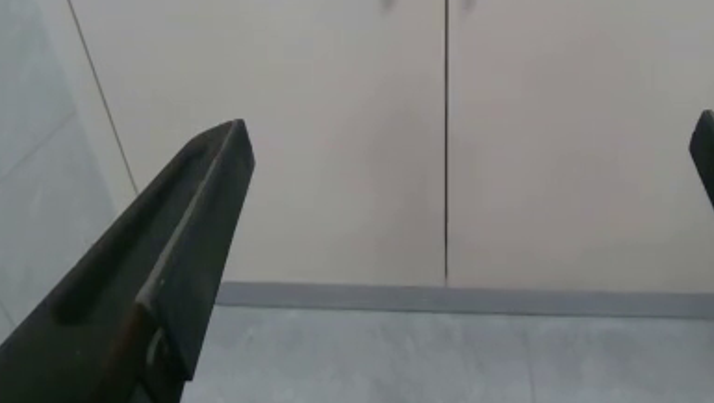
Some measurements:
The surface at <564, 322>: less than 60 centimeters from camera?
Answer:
no
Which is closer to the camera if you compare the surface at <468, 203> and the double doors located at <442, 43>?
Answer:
double doors located at <442, 43>
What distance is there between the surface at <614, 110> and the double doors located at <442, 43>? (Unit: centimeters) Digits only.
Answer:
21.0
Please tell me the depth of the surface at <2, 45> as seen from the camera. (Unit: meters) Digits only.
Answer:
0.633
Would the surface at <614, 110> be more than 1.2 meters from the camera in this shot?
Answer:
no
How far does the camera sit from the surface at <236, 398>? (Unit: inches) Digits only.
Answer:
36.2
